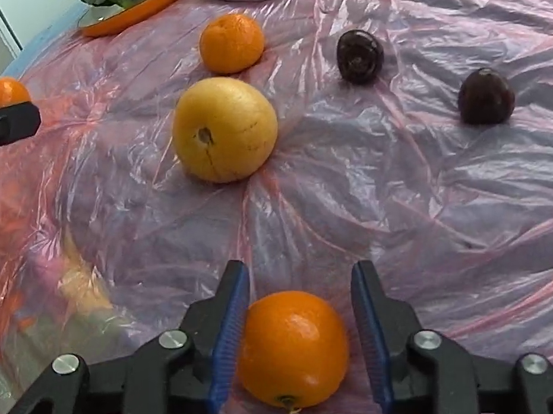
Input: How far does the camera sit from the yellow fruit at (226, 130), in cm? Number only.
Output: 15.6
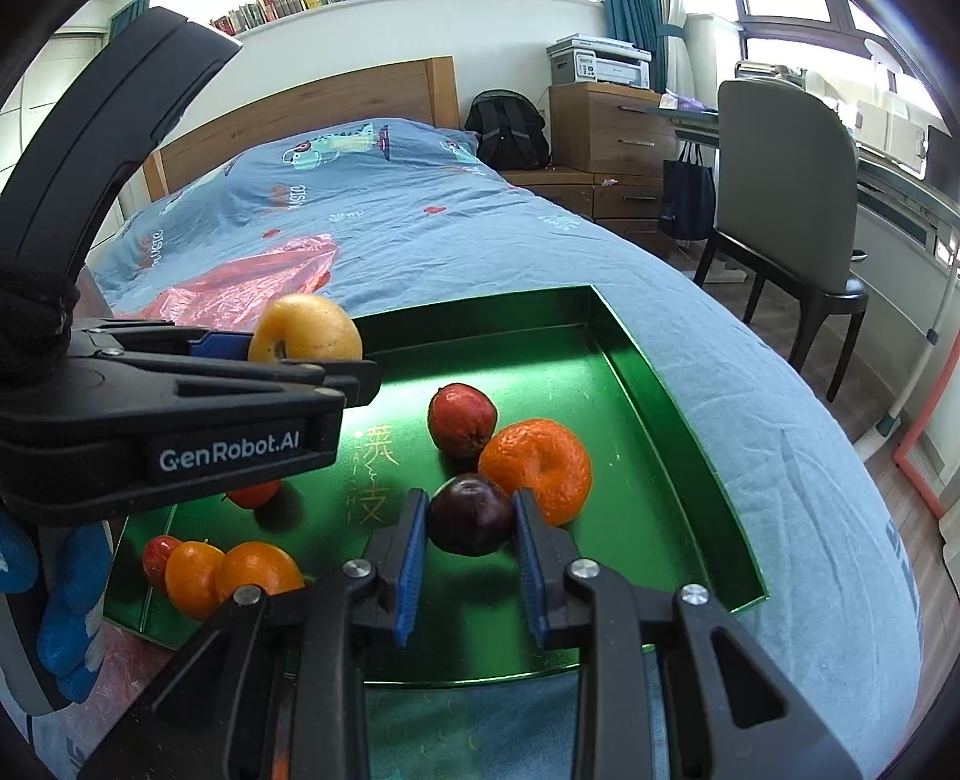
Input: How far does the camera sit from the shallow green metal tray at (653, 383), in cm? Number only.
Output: 16.8
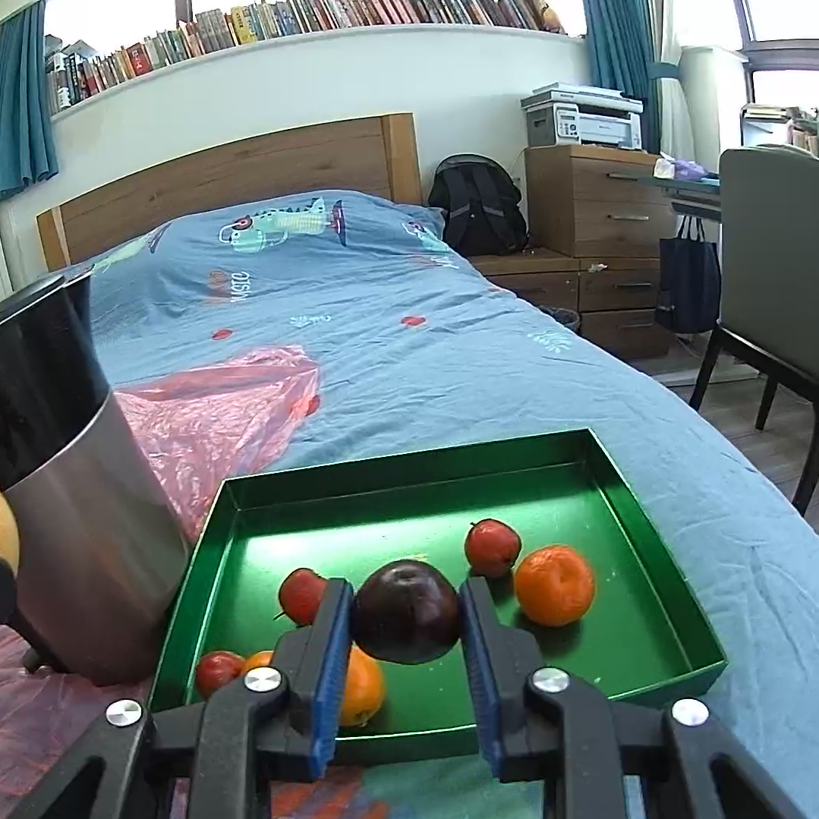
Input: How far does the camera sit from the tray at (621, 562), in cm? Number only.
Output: 27.6
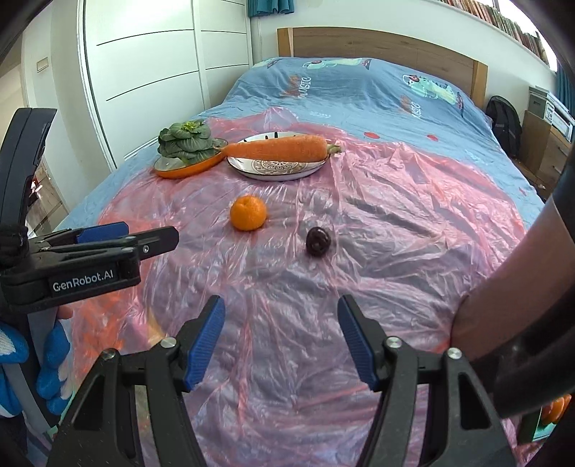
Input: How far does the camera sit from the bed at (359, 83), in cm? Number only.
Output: 75.2
